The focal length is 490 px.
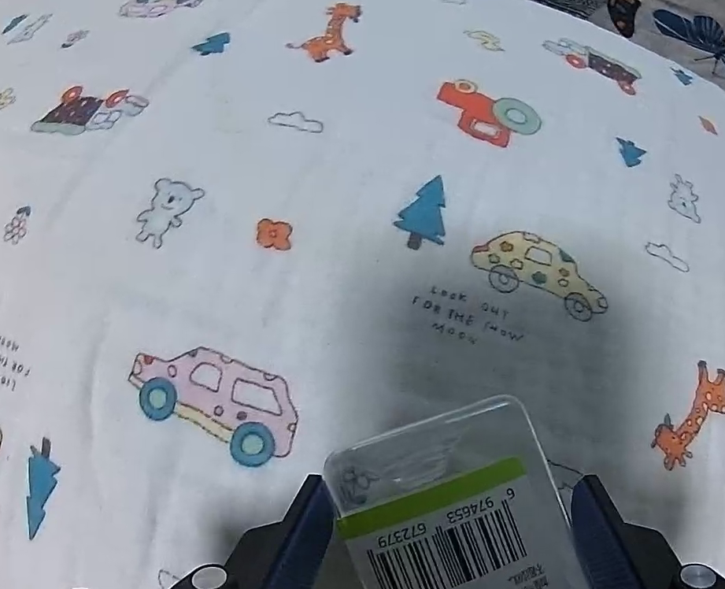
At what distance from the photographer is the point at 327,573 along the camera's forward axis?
11.6 centimetres

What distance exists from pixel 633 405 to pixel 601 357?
20mm

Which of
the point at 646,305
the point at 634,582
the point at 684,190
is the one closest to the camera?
the point at 634,582

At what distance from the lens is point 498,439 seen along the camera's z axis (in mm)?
83

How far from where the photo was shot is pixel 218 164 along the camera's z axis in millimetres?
169

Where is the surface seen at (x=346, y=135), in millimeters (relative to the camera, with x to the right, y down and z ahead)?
(-8, -61, 178)

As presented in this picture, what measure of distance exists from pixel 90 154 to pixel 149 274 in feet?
0.226

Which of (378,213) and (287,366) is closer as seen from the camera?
(287,366)

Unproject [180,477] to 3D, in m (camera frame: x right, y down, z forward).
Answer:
(-0.054, 0.049, 0.124)

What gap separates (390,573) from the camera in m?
0.073

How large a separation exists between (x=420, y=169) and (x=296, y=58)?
0.268 feet

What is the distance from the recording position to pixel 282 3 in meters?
0.216

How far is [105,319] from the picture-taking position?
5.62 inches

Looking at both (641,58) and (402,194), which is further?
(641,58)

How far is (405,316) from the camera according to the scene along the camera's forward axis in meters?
0.149

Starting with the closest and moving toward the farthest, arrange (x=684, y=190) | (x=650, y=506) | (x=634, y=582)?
(x=634, y=582)
(x=650, y=506)
(x=684, y=190)

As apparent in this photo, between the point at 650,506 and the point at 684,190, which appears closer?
the point at 650,506

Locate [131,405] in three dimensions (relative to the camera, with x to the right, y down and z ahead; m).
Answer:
(-0.071, 0.030, 0.132)

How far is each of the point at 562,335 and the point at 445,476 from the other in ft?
0.294

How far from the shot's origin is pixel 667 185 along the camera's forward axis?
186mm

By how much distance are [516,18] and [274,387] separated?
228mm

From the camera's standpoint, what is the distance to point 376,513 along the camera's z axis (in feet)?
0.253

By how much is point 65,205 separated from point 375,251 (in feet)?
0.399
